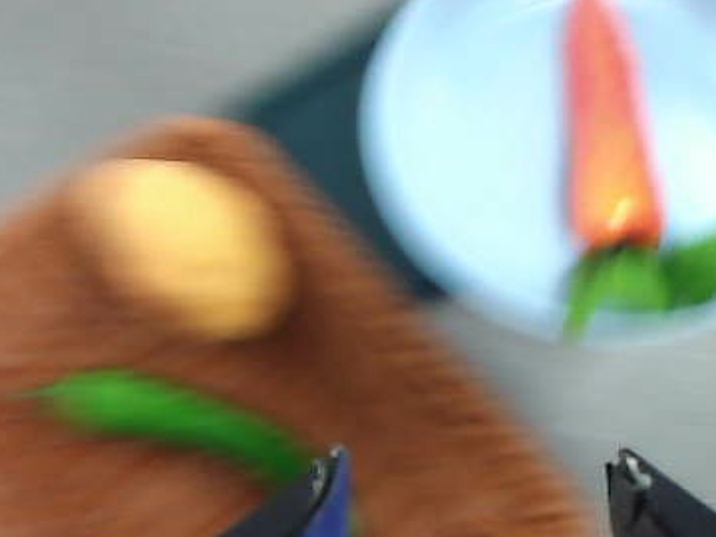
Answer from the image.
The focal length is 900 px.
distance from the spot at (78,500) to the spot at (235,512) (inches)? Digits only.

2.8

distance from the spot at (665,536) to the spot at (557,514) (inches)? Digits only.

10.4

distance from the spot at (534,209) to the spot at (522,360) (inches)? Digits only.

3.0

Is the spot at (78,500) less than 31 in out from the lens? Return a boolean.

true

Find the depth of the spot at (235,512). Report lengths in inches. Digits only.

16.3

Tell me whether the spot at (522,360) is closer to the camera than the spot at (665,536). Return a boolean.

false

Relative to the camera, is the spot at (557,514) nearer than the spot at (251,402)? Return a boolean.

true

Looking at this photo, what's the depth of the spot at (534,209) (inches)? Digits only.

17.8

